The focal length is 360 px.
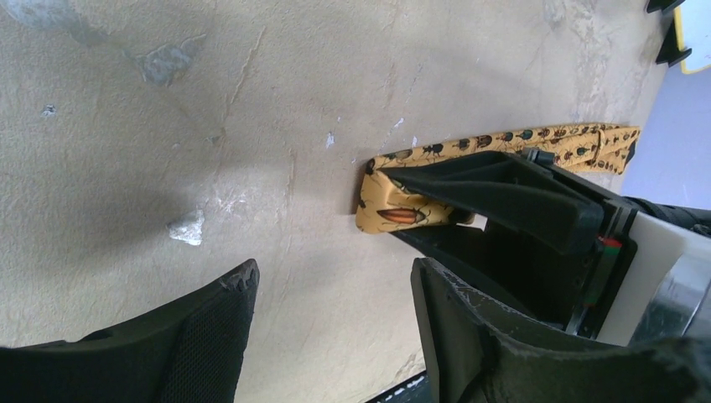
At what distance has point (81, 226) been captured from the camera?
0.136 metres

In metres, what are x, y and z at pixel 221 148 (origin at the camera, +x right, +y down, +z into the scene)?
(-0.062, -0.025, 0.161)

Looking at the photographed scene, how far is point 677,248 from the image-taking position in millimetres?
134

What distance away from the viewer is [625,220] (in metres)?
0.148

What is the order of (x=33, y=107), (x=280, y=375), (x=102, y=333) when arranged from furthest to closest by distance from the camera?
1. (x=280, y=375)
2. (x=33, y=107)
3. (x=102, y=333)

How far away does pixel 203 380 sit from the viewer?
0.092 metres

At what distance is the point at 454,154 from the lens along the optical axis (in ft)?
0.879

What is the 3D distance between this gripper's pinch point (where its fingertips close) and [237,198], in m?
0.065

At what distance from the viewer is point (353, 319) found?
26.6 cm

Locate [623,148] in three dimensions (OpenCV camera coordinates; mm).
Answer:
(432, -93, 586)

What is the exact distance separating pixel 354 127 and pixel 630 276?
0.150 m

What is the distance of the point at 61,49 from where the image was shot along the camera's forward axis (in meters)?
0.116

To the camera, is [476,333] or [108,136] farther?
[108,136]

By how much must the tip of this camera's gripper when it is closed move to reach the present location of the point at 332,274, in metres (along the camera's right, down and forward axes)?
(-0.011, 0.021, 0.087)

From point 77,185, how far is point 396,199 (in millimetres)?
144

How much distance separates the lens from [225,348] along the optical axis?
0.106 metres

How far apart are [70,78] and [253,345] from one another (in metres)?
0.159

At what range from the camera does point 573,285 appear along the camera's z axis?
0.509 ft

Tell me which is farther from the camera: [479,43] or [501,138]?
[501,138]

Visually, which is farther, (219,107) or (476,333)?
(219,107)

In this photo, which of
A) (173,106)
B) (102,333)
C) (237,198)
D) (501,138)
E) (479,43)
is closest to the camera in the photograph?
(102,333)

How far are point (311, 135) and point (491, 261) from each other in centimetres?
11.9

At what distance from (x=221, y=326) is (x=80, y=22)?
0.109 meters

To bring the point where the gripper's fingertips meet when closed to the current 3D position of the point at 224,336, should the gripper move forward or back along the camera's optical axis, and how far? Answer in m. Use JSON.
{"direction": "back", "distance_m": 0.042}

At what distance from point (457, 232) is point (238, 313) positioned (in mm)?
141

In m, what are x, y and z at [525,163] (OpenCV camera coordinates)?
(0.093, -0.024, 0.203)

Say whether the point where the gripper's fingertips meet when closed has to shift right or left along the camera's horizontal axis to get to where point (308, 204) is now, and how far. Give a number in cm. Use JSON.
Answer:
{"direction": "left", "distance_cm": 2.2}
